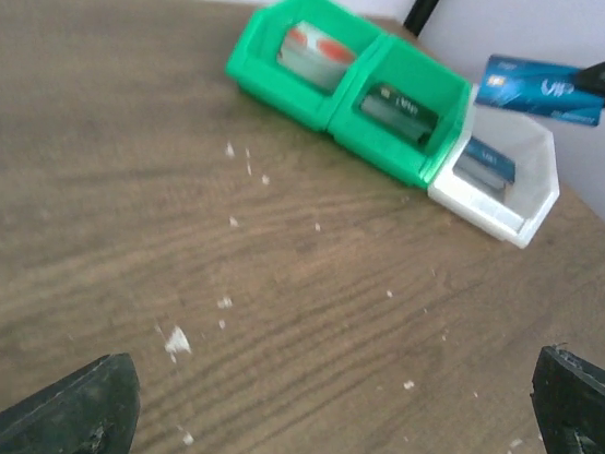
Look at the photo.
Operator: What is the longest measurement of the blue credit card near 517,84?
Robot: 8 cm
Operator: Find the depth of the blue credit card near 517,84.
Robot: 32 cm
